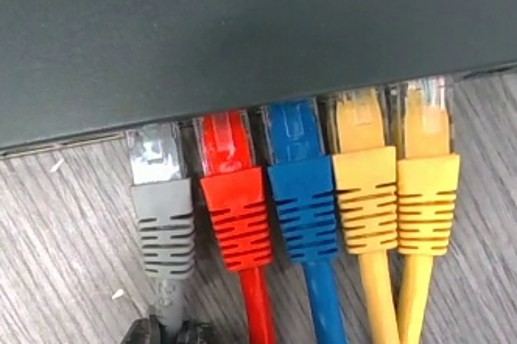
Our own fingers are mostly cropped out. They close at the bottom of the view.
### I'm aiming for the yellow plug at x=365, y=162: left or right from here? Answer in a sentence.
The lateral correction needed for the yellow plug at x=365, y=162 is to the right.

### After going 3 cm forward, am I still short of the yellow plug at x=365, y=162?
no

